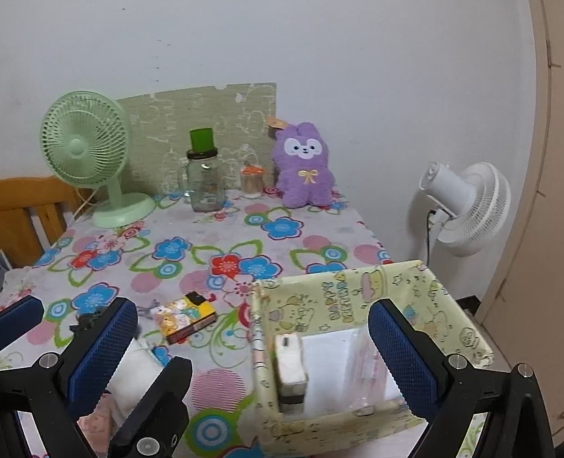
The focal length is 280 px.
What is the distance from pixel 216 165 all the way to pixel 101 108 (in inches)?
11.18

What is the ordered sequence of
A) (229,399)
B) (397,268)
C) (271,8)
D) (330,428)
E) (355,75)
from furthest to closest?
(355,75) → (271,8) → (397,268) → (229,399) → (330,428)

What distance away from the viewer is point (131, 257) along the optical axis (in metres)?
0.471

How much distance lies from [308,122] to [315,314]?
1.825 feet

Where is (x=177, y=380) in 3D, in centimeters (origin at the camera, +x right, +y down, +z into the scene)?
(-3.8, 5.8, 9.1)

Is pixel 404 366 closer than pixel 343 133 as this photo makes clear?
Yes

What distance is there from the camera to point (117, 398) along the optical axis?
211mm

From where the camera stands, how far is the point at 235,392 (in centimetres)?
25.8

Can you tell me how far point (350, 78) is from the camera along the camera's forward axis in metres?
0.661

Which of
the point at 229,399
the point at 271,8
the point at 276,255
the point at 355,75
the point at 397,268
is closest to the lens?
the point at 229,399

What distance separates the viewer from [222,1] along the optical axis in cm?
51.9

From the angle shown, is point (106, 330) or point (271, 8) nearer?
point (106, 330)

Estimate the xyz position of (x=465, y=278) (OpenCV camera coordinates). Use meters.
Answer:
(0.872, 0.234, 1.114)

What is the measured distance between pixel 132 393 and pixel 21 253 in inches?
37.77

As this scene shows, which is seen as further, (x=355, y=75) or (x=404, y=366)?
(x=355, y=75)

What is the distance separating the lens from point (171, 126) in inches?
26.00

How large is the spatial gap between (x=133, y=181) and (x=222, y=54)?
0.431m

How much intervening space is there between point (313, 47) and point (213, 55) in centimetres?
25.6

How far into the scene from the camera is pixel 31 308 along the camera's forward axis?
0.109 metres

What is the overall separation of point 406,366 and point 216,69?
2.362 feet

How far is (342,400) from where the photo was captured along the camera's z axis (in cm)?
24.4

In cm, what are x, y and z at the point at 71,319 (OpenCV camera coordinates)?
(-31.0, 14.0, 32.0)

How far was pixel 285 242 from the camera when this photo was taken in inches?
20.41
